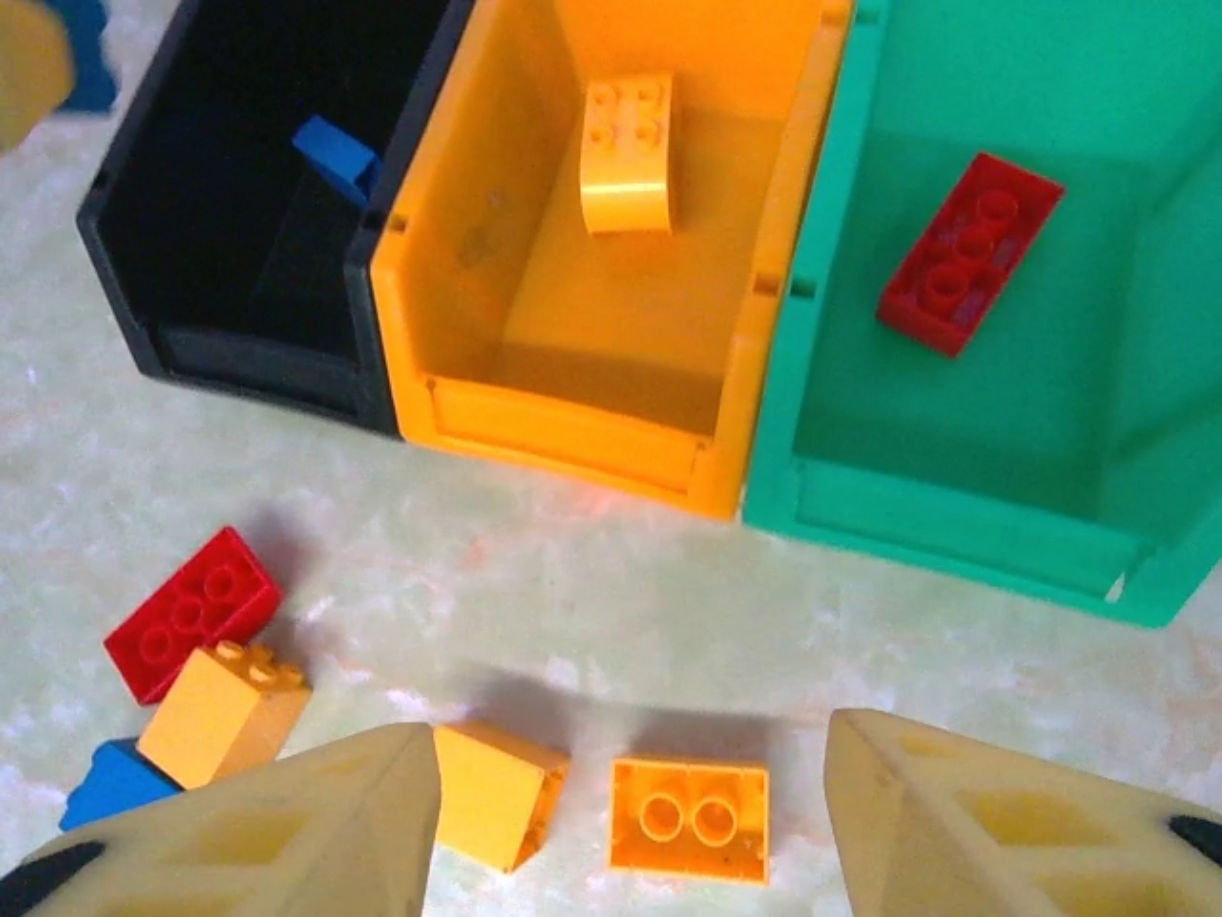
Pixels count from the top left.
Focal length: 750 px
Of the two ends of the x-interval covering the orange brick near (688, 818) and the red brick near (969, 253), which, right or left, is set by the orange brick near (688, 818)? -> left
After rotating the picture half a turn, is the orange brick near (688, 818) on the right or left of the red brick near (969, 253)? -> right
